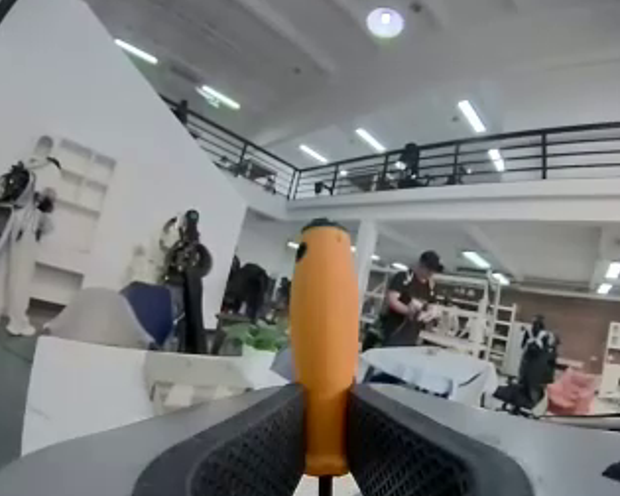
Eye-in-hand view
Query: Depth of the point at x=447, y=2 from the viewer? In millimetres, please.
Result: 3748 mm
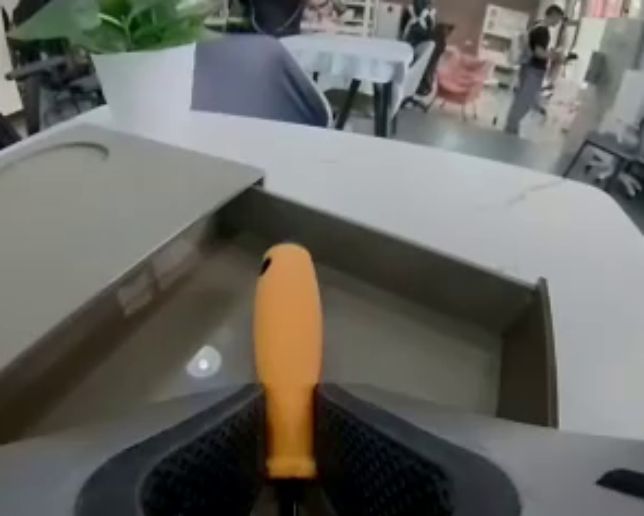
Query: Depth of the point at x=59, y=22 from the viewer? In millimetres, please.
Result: 179 mm
